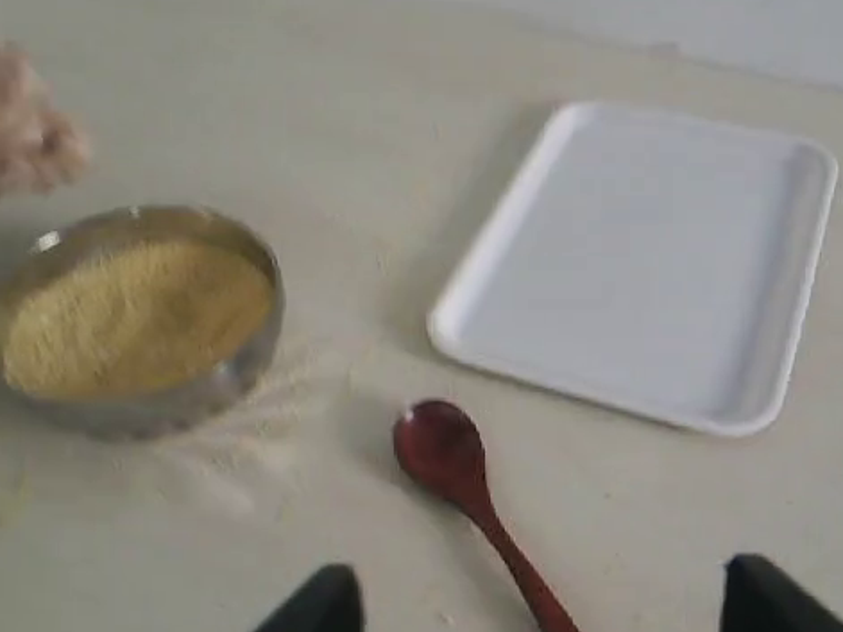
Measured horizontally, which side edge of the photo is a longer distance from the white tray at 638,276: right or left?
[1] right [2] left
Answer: 2
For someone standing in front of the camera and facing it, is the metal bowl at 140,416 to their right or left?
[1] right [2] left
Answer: 1
